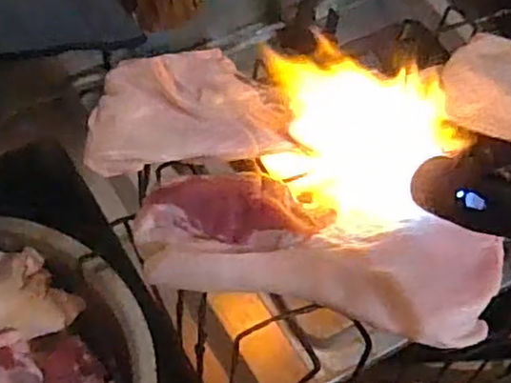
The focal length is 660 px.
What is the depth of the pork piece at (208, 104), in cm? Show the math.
Opposite edges: (85, 140), (290, 114)
True size ≈ 14.1 cm
Apparent size = √((290 - 85)² + (140 - 114)²) = 207 px
Depth = focal length × true size / apparent size = 660 × 14.1 / 207 = 45.0 cm
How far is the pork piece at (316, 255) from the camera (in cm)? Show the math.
Opposite edges: (138, 212), (498, 290)
True size ≈ 23.1 cm
Apparent size = √((498 - 138)² + (290 - 212)²) = 368 px
Depth = focal length × true size / apparent size = 660 × 23.1 / 368 = 41.4 cm
